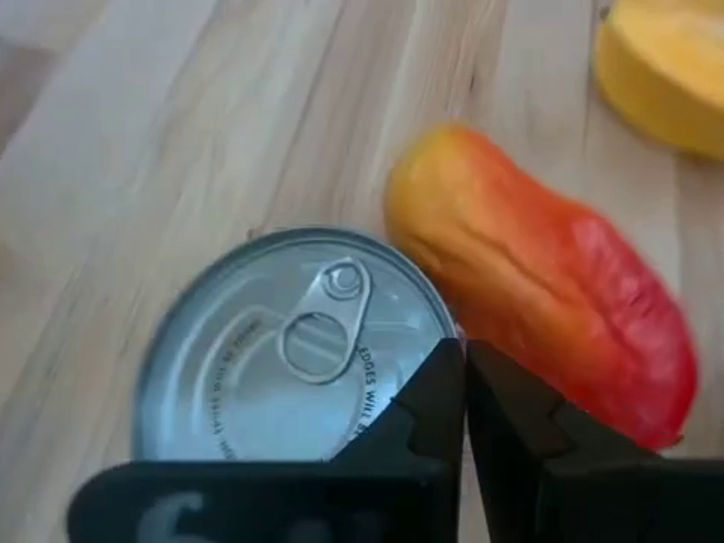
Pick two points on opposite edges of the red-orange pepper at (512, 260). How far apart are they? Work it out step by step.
Actual size ≈ 11.1 cm
Opposite edges: (391, 177), (696, 386)
Apparent size = √((696 − 391)² + (386 − 177)²) = 370 px
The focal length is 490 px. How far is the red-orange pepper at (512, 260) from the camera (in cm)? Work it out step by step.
Depth = focal length × actual size / apparent size = 490 × 11.1 / 370 = 14.7 cm
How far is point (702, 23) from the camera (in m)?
0.184
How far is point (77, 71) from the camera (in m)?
0.196
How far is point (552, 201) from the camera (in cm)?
15.5
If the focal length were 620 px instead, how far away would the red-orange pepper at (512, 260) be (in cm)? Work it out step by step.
Depth = focal length × actual size / apparent size = 620 × 11.1 / 370 = 18.6 cm
